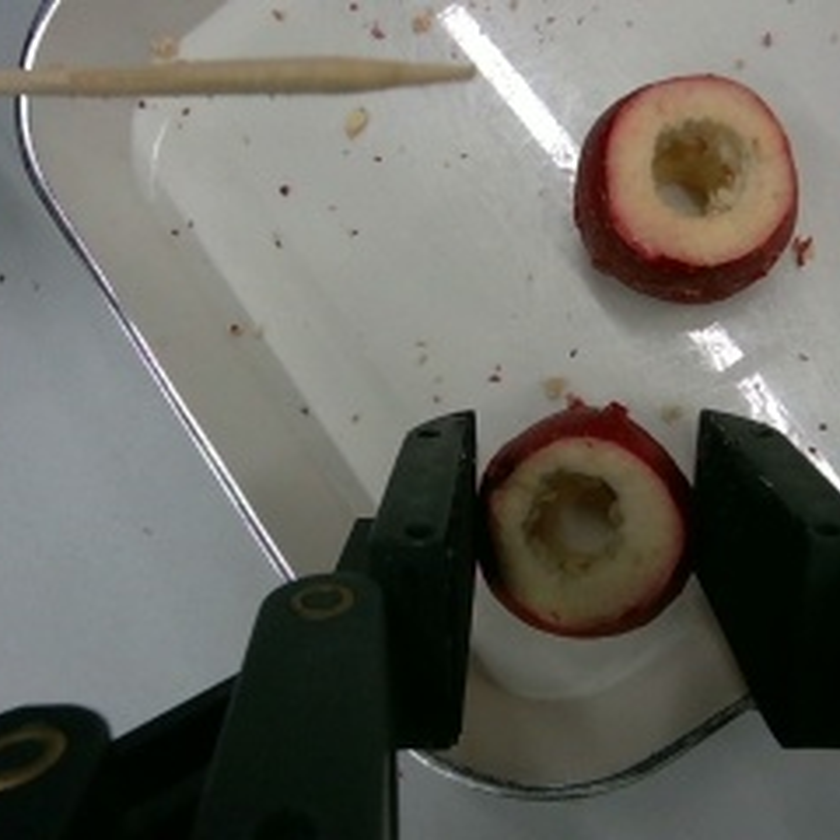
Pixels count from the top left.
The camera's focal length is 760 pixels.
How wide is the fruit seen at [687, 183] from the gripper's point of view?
Best guess: 2.9 cm.

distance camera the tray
Somewhere near 12.6 cm.

